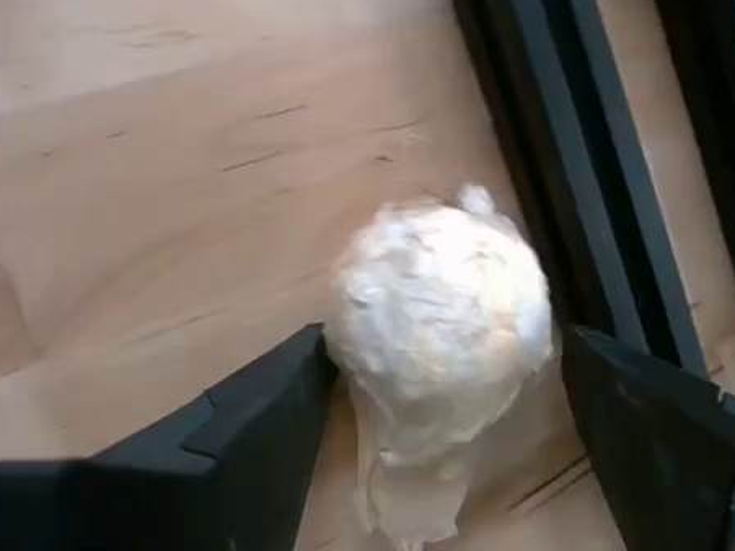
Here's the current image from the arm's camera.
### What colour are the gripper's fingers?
The gripper's fingers are black.

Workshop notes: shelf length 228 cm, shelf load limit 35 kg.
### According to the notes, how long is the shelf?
The shelf is 228 cm long.

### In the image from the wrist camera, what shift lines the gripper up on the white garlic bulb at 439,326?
0.2 inches to the left, then 0.6 inches up

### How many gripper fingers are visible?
Two

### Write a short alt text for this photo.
A whitish, rounded object with a papery tail sits between two dark gripper fingers above a wooden surface.

